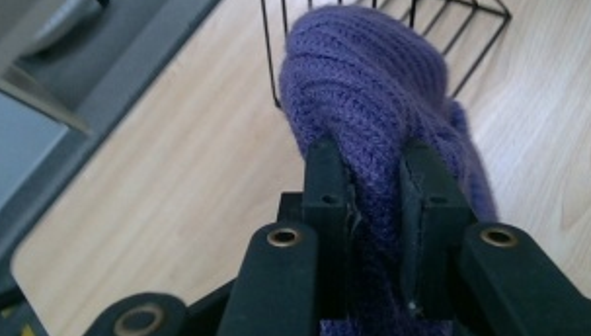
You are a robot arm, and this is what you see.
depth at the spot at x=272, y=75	0.469 m
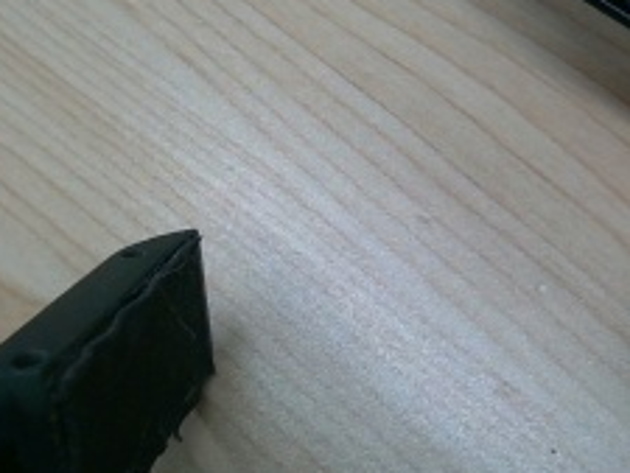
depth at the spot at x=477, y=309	0.099 m
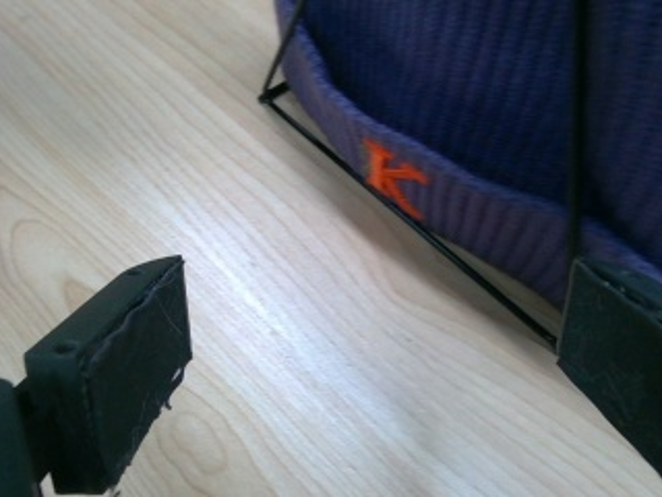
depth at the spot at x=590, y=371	0.080 m
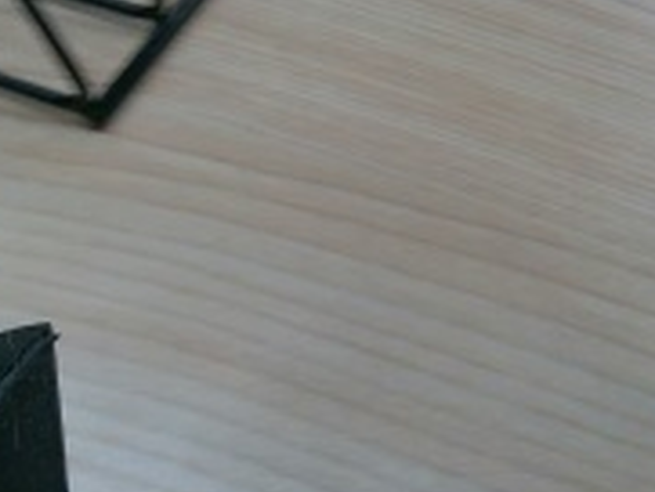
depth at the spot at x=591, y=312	0.151 m
